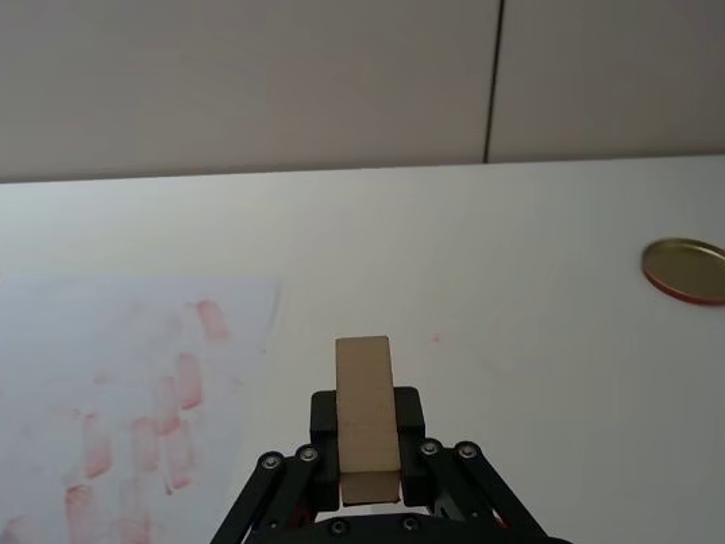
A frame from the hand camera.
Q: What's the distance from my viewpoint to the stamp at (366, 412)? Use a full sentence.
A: In this image, the depth of the stamp at (366, 412) is roughly 15.8 cm.
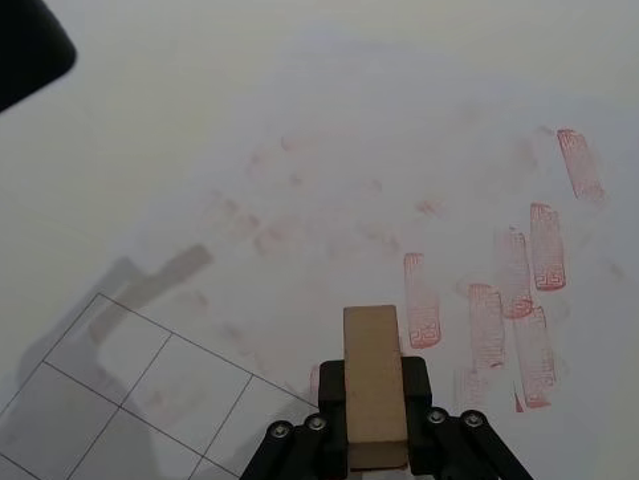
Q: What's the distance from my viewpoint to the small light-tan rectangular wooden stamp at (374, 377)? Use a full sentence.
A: In this image, the depth of the small light-tan rectangular wooden stamp at (374, 377) is roughly 15.8 cm.
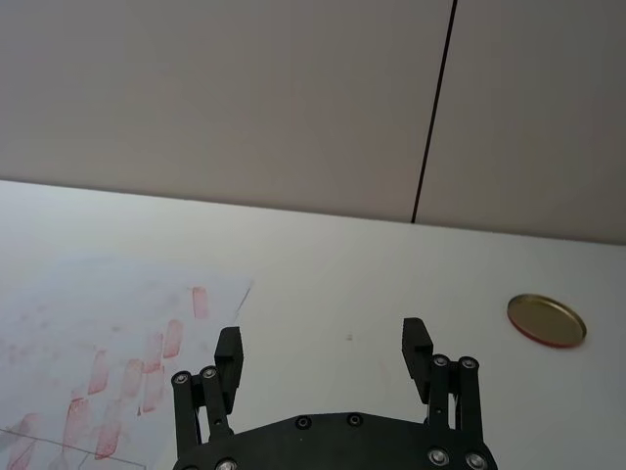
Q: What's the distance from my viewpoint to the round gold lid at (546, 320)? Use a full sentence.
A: In this image, the depth of the round gold lid at (546, 320) is roughly 35.7 cm.
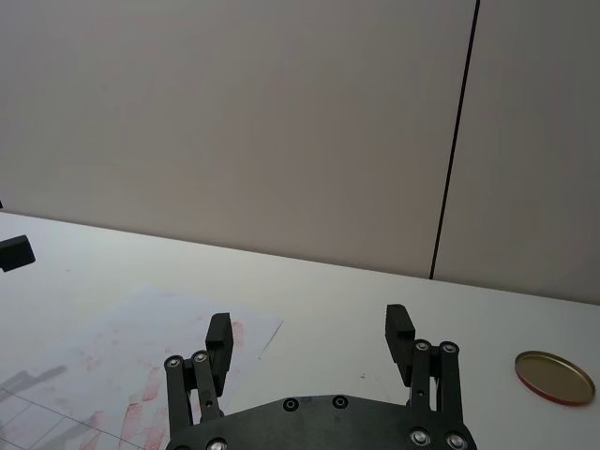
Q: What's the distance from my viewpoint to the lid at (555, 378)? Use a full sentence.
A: In this image, the depth of the lid at (555, 378) is roughly 35.3 cm.
